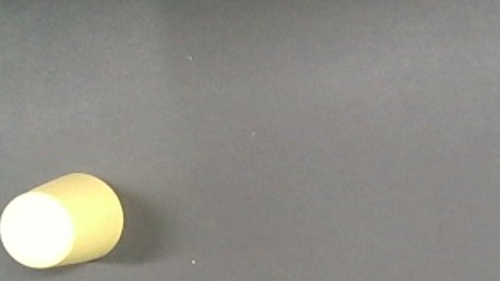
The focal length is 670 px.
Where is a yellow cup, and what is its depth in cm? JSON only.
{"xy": [65, 221], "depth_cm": 48.7}
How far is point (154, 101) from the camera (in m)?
0.55
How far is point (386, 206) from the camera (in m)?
0.56
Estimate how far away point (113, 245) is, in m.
0.57
